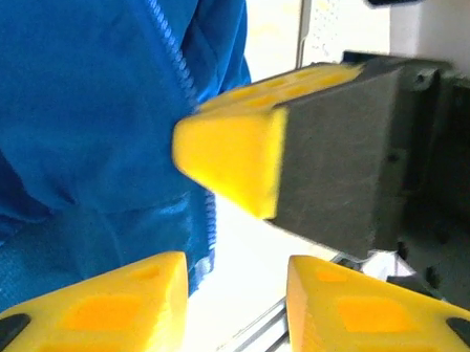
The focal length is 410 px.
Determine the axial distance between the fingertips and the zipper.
0.06 m
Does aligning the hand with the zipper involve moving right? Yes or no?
no
